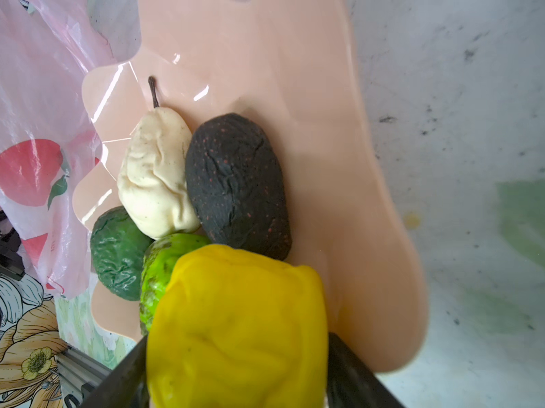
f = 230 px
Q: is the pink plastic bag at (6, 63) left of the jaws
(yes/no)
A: yes
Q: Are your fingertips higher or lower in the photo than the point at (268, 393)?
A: higher
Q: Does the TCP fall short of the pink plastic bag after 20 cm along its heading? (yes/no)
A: no
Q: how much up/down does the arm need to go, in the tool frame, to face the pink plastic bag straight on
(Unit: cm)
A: 10.5 cm up
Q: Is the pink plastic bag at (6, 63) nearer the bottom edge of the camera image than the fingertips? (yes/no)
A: no
